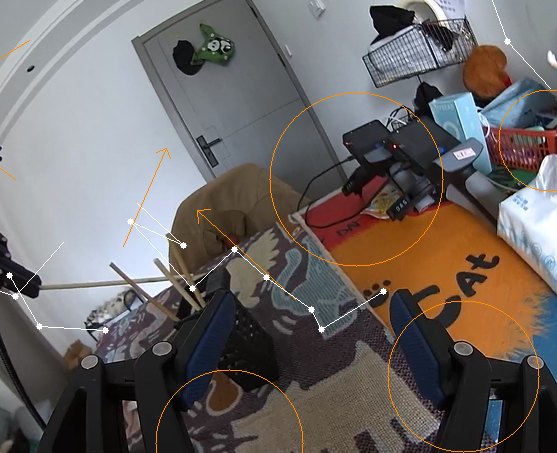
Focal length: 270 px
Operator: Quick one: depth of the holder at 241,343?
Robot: about 9.7in
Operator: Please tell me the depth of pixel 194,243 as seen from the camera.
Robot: about 35.7in
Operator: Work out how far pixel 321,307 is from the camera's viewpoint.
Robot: about 13.0in
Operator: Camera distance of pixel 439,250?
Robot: about 12.0in
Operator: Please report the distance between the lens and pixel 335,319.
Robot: about 11.7in
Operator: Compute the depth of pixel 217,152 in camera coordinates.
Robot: about 69.6in
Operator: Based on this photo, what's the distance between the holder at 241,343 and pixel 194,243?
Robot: about 27.9in
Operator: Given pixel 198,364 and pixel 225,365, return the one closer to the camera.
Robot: pixel 198,364
